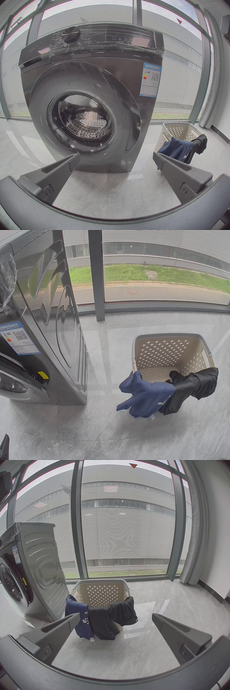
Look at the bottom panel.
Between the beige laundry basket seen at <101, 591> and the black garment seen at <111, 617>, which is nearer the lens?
The black garment.
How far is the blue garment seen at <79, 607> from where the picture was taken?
Around 35.6 centimetres.
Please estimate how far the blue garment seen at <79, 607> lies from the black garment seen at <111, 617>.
Around 17.3 centimetres.
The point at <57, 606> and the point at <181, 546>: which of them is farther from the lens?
The point at <181, 546>.
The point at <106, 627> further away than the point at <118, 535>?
Nope.
